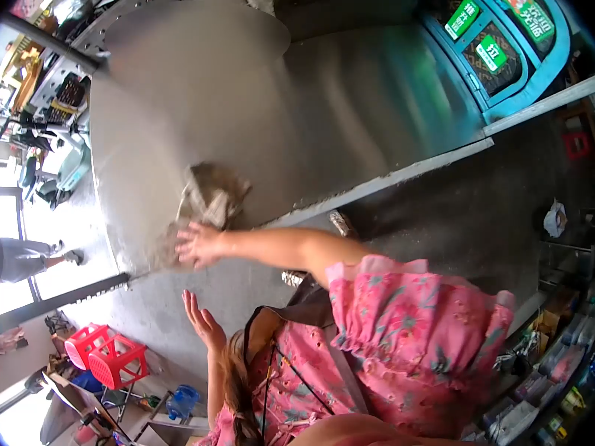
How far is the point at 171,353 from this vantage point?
136.5 cm

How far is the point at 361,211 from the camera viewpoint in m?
1.278

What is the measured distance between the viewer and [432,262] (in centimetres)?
128.8

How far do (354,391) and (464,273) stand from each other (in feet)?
4.805

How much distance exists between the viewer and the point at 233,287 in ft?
4.324

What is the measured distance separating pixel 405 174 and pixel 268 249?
0.370 m

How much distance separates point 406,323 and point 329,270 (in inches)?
4.03

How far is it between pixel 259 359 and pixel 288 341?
0.221 ft

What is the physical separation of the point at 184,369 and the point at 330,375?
1862 mm

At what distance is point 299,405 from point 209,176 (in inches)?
18.88

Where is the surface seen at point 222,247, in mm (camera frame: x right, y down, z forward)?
(-148, 49, 441)

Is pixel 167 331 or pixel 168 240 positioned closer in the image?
pixel 168 240

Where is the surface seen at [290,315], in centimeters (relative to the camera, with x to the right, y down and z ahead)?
(-0.8, 11.4, 26.9)

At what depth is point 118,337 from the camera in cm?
134.5

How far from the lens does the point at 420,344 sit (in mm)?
125

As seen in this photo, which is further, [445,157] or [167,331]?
[167,331]

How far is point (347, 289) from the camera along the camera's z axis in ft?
0.643

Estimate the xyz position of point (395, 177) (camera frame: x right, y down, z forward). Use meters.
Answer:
(0.235, -0.108, 0.510)

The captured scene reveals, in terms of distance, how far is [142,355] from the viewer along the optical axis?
129.9cm

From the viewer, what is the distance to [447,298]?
0.137 m
